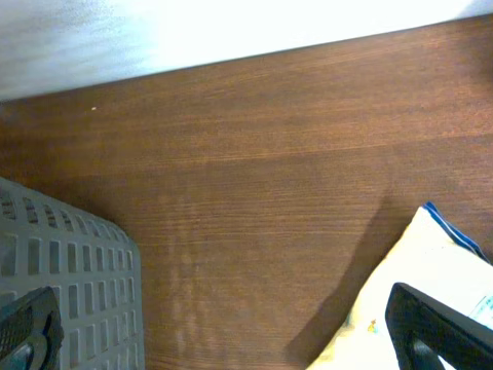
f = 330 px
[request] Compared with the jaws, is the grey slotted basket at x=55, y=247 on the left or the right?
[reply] Left.
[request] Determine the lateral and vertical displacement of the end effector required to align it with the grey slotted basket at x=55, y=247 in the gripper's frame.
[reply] Left by 149 millimetres, down by 105 millimetres.
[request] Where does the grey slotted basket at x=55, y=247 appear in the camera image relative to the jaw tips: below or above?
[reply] Above.
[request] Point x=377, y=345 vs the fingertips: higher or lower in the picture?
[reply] Lower.
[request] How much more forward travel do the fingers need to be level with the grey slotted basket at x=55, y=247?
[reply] 168 millimetres.
